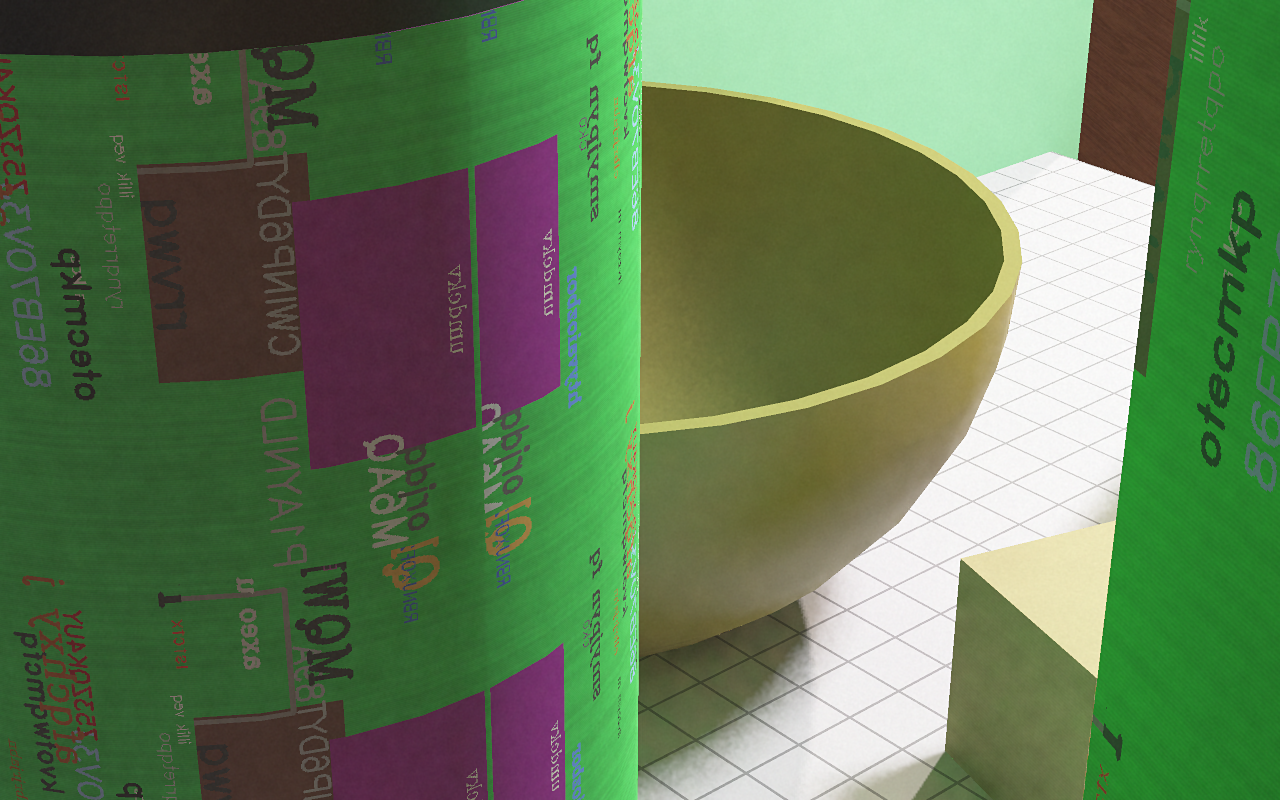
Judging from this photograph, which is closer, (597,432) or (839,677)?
(597,432)

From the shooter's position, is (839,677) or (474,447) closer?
(474,447)

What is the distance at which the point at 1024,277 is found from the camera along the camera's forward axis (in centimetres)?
52.5

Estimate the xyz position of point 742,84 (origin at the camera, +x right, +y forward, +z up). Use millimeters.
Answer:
(24, 513, 73)

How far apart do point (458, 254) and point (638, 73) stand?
3.3 cm

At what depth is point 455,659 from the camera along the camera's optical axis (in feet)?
0.687

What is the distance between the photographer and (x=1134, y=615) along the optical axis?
20.3 cm

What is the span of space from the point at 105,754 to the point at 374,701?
2.5 cm

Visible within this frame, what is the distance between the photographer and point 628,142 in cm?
21.3

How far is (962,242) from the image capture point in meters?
0.399

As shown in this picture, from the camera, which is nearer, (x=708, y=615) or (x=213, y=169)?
(x=213, y=169)

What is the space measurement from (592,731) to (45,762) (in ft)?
0.186

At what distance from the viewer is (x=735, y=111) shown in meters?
0.441

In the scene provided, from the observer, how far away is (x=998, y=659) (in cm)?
33.3

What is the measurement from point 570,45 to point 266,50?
0.031 m

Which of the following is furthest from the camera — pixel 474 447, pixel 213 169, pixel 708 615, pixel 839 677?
pixel 839 677

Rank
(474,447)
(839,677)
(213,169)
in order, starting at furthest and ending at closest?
(839,677) > (474,447) > (213,169)

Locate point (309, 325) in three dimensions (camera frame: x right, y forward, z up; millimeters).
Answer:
(-28, 187, 6)

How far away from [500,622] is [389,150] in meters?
0.051

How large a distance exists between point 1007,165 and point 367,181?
427 millimetres

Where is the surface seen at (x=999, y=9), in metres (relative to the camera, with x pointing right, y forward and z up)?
(0.092, 0.566, 0.100)

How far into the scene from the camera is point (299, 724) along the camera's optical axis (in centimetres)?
20.4

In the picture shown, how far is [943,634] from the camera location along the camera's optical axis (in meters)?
0.385
